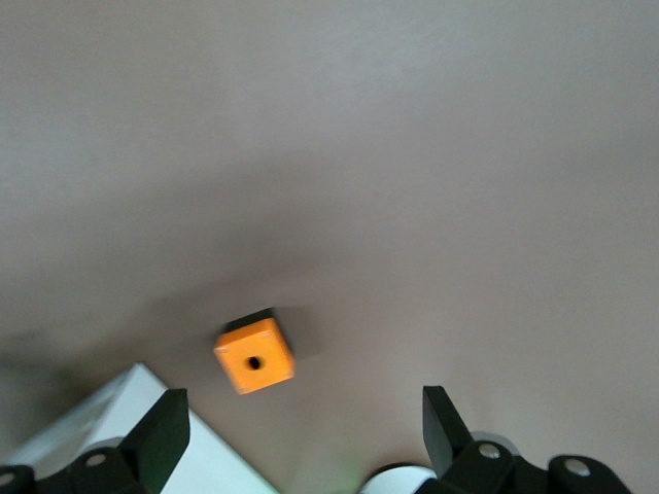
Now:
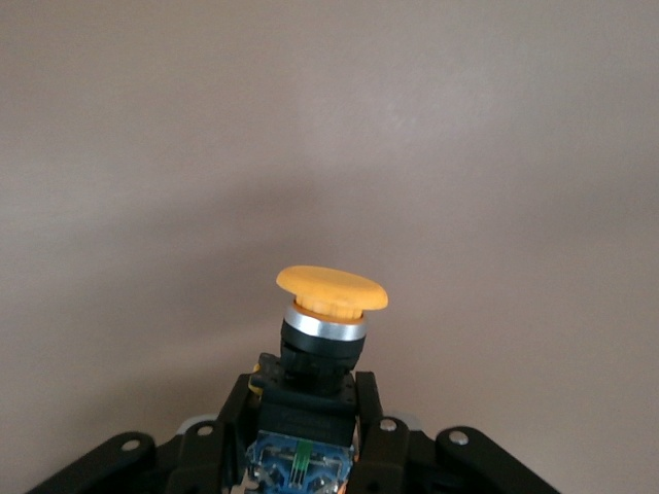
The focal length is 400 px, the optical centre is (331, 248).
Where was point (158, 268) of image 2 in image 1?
[87, 160]
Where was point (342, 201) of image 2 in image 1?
[245, 96]
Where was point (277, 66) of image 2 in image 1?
out of view
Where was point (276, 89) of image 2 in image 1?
out of view
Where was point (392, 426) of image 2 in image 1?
on the gripper
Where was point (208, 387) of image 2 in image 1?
[142, 268]
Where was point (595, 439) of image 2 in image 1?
[470, 305]
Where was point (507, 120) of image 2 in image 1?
[382, 22]
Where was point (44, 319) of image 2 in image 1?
out of view
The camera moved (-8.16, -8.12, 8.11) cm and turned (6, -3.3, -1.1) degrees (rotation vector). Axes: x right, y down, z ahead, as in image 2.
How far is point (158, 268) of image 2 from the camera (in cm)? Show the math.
Match in image 1: (87, 160)
Lens distortion: small
Without the rotation = (87, 160) rotated by (-6, 3.3, 1.1) degrees = (123, 201)
Disparity in y = 201 - 268 = -67 px
Pixels from centre = 201 - 248 = -47 px
Depth = (focal length × move down - pixels from centre × move ahead) / disparity = (400 × (-8.12) - (-47) × 8.11) / (-67) = (-3248 - (-381.17)) / (-67) = -2866.83 / (-67) = 42.8 cm
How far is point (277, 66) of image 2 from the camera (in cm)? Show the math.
Match in image 1: out of view, so can't triangulate
Depth by eye ≈ 37.2 cm
